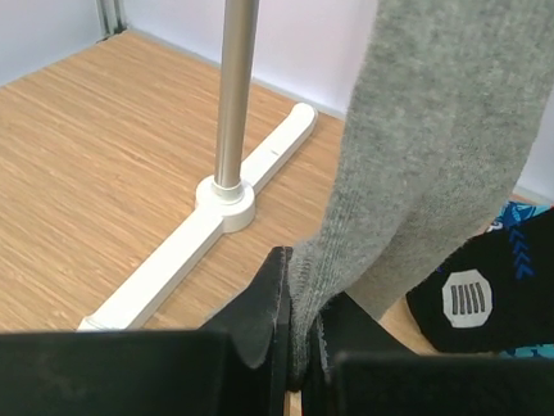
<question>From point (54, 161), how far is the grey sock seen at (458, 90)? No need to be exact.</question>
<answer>Roughly 52 cm</answer>
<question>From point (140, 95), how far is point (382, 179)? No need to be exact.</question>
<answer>Roughly 59 cm</answer>
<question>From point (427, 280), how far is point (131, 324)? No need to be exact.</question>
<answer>Roughly 24 cm</answer>
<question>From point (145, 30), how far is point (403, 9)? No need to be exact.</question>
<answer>Roughly 78 cm</answer>
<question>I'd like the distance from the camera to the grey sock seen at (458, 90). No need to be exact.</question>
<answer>Roughly 11 cm</answer>
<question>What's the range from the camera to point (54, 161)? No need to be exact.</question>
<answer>Roughly 54 cm</answer>
